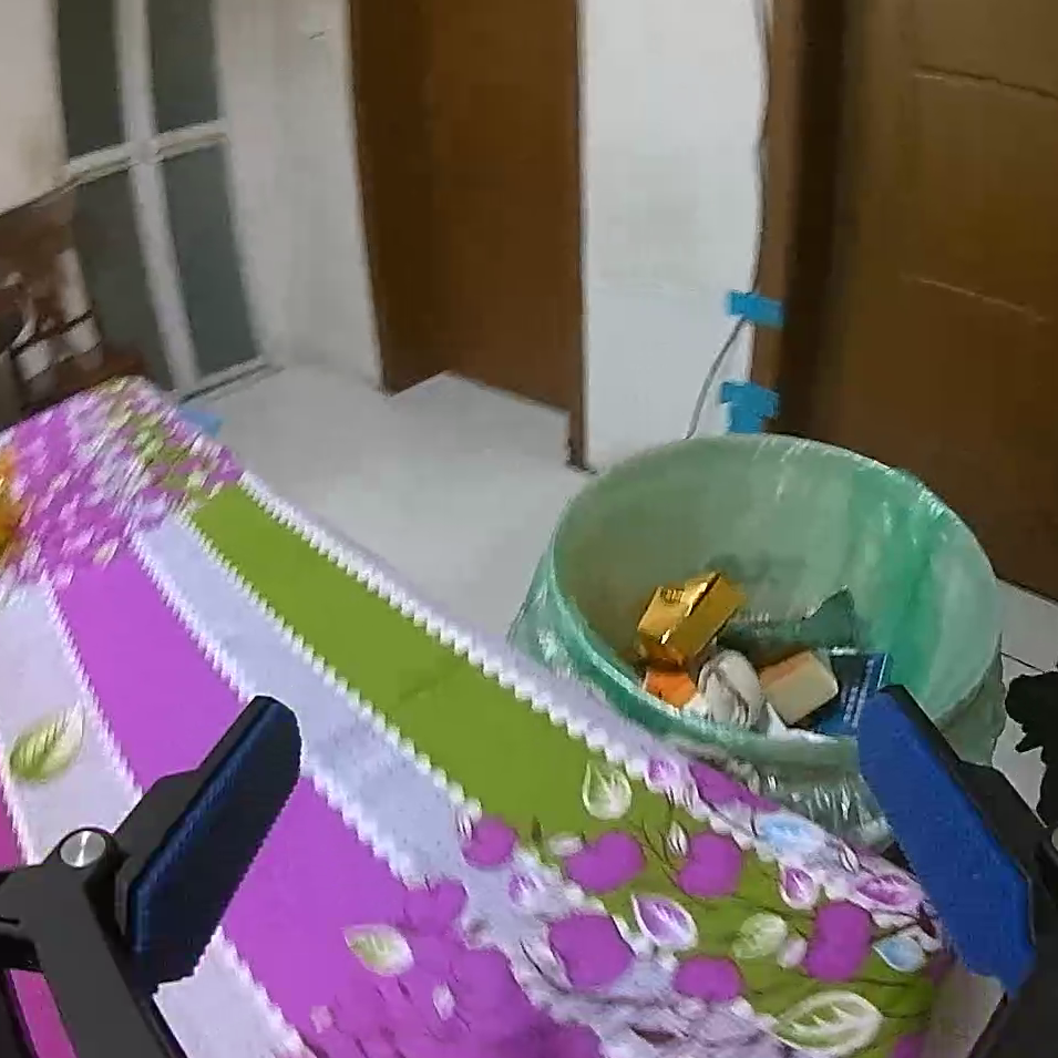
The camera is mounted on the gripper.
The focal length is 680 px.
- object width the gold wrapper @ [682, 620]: 4 centimeters
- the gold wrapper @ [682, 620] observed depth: 38 centimeters
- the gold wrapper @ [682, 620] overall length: 6 centimeters
